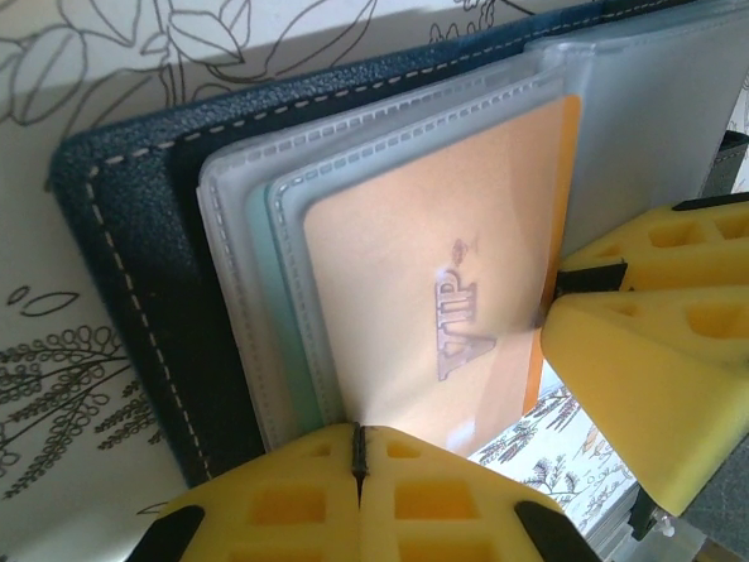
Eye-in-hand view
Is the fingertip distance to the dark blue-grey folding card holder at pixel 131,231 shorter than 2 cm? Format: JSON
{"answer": false}
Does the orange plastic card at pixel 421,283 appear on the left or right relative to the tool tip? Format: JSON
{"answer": "right"}
